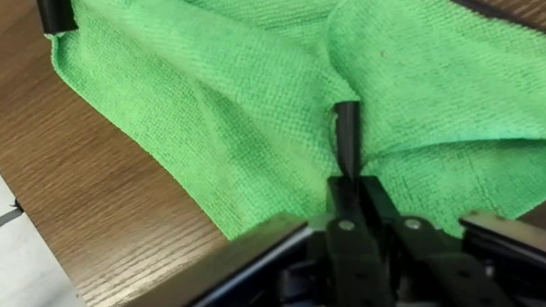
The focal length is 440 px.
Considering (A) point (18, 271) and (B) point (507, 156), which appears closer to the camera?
(B) point (507, 156)

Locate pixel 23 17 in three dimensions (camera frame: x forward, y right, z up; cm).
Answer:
(25.4, -14.0, 7.7)

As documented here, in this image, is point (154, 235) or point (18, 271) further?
point (18, 271)

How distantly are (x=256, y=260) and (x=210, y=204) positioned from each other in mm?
137

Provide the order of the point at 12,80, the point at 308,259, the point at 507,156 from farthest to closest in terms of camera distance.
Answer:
the point at 12,80 → the point at 507,156 → the point at 308,259

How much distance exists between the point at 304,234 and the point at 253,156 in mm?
99

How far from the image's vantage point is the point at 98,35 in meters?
0.240

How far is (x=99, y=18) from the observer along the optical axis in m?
0.237

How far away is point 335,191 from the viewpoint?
0.155 m

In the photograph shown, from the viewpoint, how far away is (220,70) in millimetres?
186

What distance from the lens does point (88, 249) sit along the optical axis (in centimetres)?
28.1

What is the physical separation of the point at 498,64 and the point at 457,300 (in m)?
0.131

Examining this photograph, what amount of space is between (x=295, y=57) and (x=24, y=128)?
0.593 feet

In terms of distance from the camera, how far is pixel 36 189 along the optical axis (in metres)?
0.279

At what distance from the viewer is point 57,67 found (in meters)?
0.251

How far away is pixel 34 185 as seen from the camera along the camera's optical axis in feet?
0.914

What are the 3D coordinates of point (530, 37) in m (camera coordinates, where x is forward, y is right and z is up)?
(0.183, 0.108, 0.049)

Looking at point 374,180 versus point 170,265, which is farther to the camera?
point 170,265

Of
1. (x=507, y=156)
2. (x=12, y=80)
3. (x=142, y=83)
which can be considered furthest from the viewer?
(x=12, y=80)

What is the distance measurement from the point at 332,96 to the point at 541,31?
9.1cm

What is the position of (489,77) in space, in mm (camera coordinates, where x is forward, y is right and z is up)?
(183, 90, 32)

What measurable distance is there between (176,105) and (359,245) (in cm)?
15.1

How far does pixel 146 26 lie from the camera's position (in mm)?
197
